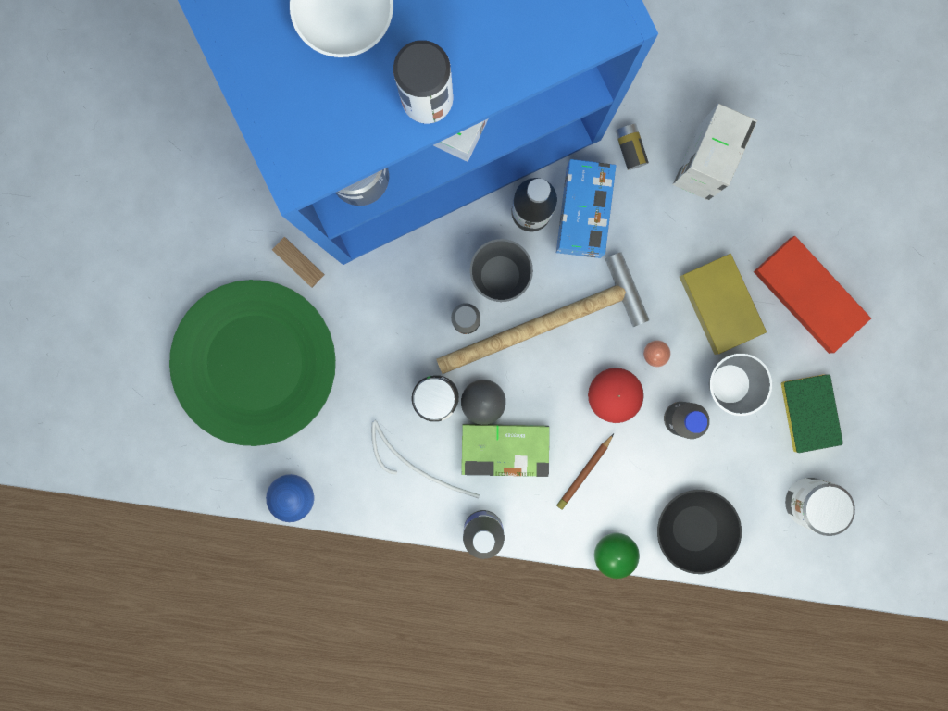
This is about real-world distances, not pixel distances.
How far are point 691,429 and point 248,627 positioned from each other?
4.346 ft

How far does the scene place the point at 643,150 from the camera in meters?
1.882

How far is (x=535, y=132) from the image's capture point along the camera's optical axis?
5.246ft

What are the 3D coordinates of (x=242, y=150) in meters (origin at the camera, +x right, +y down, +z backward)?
(-0.348, -0.308, -1.909)

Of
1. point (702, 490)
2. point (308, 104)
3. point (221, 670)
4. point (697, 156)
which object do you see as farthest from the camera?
point (221, 670)

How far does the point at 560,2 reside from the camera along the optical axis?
1307 millimetres

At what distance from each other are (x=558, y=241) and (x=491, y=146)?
0.303 metres

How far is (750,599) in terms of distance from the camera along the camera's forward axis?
272.0 centimetres

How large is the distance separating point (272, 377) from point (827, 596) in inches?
35.05

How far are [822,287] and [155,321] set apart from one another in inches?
39.03

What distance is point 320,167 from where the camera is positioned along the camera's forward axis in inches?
51.40

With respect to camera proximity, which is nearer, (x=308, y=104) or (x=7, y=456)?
(x=308, y=104)

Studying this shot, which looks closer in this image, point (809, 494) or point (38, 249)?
point (809, 494)

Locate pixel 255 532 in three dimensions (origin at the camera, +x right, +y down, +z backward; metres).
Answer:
(-0.467, 0.380, -2.724)

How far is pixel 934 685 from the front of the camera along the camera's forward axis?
2.717m

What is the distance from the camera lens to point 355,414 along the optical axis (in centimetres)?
190.3

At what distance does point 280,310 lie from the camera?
189.6 centimetres
